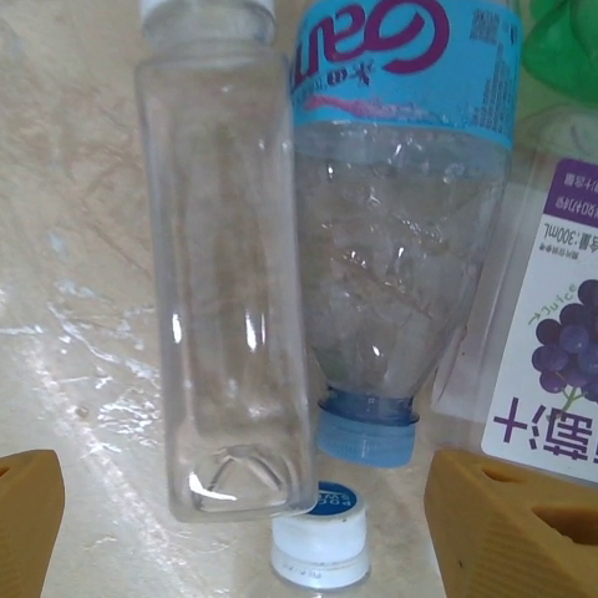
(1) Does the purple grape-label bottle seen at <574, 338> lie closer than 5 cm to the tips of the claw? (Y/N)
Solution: N
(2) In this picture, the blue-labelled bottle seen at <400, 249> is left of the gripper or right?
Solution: Right
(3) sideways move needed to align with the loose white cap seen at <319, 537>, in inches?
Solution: Right by 1 in
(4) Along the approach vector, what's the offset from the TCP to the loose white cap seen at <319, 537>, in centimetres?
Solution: 3 cm
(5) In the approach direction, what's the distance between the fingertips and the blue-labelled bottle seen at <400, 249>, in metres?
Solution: 0.07 m
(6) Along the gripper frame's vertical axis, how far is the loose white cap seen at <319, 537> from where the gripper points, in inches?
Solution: Down by 2 in
